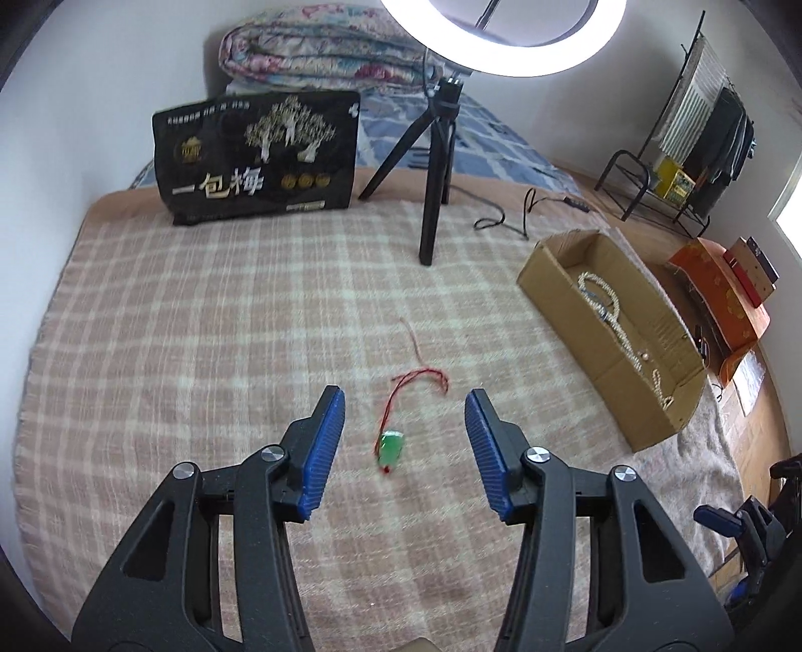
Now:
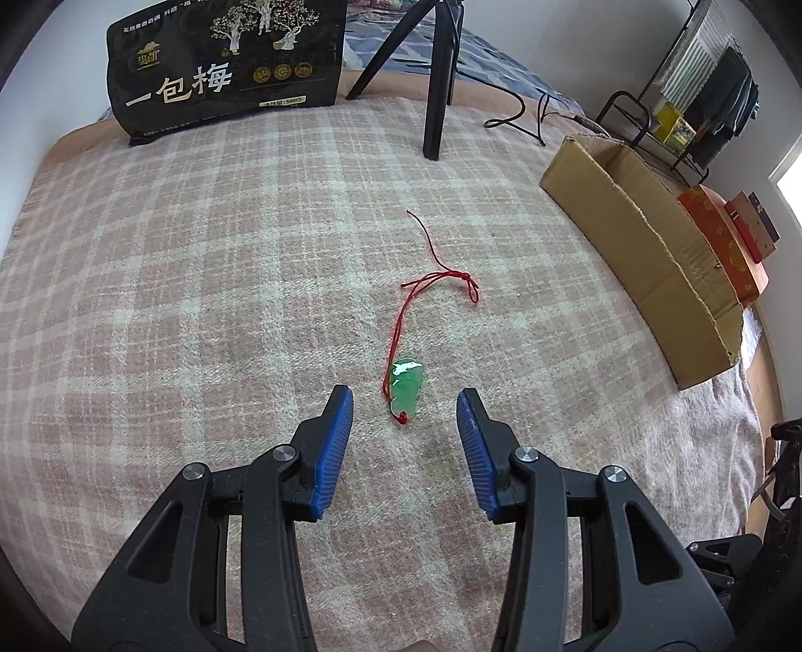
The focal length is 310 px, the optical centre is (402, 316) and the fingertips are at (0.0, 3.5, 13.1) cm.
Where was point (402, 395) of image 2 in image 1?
[388, 453]
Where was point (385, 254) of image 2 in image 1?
[382, 354]
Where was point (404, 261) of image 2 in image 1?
[395, 359]
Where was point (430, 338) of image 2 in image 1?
[410, 416]
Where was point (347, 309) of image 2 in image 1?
[353, 394]
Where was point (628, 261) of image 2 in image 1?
[587, 346]
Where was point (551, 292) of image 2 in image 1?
[510, 380]
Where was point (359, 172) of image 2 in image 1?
[365, 282]
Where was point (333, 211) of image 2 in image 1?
[345, 317]
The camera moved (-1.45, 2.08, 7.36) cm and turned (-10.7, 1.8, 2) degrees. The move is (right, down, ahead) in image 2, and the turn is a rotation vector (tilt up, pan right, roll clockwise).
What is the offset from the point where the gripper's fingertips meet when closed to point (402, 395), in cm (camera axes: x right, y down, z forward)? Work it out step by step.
Match in image 1: (388, 453)
Lens distortion: too large to triangulate
Depth ≈ 14.7 cm
Right of the camera = (x − centre x) × depth ÷ focal length = (402 − 402) × 14.7 ÷ 310 = 0.0 cm
Down from the camera = (y − centre y) × depth ÷ focal length = (395 − 316) × 14.7 ÷ 310 = 3.7 cm
From the fingertips = (right, down, depth) − fingertips = (0.0, 3.7, 14.7) − (0.0, 3.5, 13.1) = (0.0, 0.2, 1.6) cm
Would the fingertips close on that exact spot? no
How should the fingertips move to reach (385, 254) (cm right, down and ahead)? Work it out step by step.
Match in image 1: (382, 354)
Lens distortion: small
Corrected for the turn = (382, 354) rotated by (10.7, -1.8, -2) degrees = (373, 297)
Disparity in y = 297 − 254 = 43 px
Pixels from centre = 297 − 316 = -19 px
Depth = (focal length × move down − pixels from centre × move ahead) ÷ disparity = (310 × 2.08 − (-19) × 7.36) ÷ 43 = (644.8 − (-139.84)) ÷ 43 = 784.64 ÷ 43 = 18.2 cm
Right of the camera = (x − centre x) × depth ÷ focal length = (385 − 402) × 18.2 ÷ 310 = -1.0 cm
Down from the camera = (y − centre y) × depth ÷ focal length = (254 − 316) × 18.2 ÷ 310 = -3.6 cm
From the fingertips = (right, down, depth) − fingertips = (-1.0, -3.6, 18.2) − (0.0, 3.5, 13.1) = (-1.0, -7.1, 5.1) cm
Would the fingertips close on that exact spot? no
